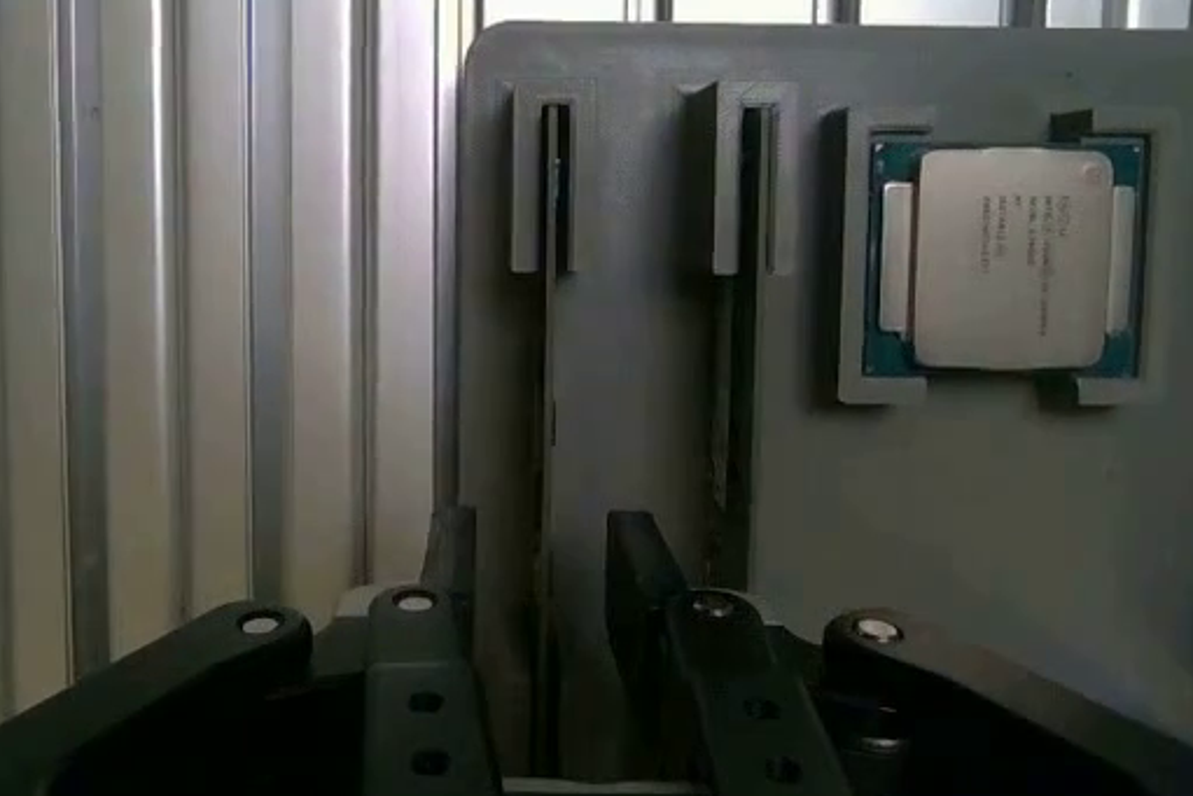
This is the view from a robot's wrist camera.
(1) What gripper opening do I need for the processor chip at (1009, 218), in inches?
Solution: About 1.5 inches.
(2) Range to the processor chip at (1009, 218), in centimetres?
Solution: About 17.3 centimetres.
